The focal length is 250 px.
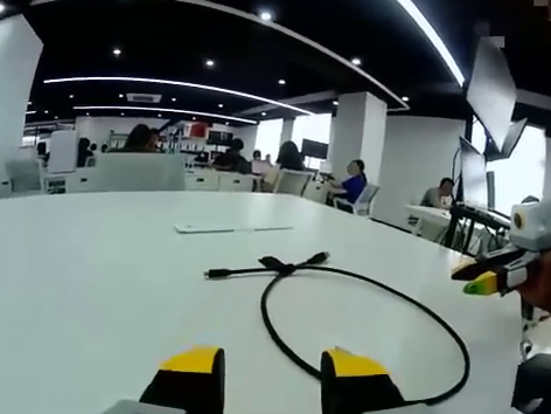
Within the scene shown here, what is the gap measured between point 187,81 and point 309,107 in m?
3.143

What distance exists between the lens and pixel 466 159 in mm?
679

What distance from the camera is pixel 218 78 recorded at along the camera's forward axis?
4828 mm

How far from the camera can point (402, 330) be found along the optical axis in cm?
23.8

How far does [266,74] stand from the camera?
4.443m

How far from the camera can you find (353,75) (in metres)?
3.844

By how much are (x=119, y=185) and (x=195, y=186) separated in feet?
4.707

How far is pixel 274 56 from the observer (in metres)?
3.645

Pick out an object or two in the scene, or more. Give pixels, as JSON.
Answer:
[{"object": "white worktop", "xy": [51, 295]}, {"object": "black charging cable", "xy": [278, 266]}]

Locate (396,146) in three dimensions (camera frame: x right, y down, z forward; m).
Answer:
(2.822, -1.457, 5.173)

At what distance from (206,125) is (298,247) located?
5770 mm

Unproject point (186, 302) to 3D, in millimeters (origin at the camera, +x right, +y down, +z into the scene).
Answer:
(-101, 107, 251)

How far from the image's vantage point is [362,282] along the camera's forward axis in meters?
0.363

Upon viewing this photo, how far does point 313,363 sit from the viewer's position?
184 mm

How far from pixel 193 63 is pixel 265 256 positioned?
4.840 m

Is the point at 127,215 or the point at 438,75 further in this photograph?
the point at 438,75

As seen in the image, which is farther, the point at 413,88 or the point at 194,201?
the point at 413,88
